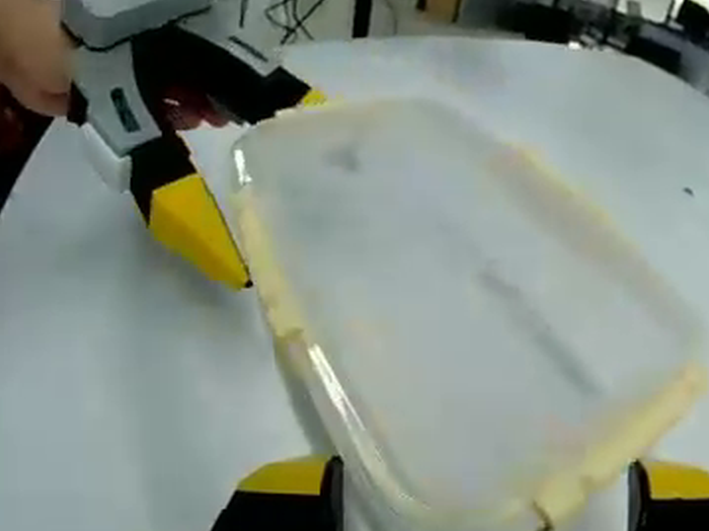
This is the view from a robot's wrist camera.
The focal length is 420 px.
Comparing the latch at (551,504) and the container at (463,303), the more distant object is the container.
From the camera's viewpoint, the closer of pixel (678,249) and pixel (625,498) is pixel (625,498).
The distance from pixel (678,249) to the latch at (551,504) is 25 cm.
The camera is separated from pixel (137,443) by 14 cm.
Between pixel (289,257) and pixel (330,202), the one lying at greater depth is pixel (330,202).
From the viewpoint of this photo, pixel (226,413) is 16 cm away.
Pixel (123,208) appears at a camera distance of 26 cm.
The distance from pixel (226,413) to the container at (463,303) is 12 cm.
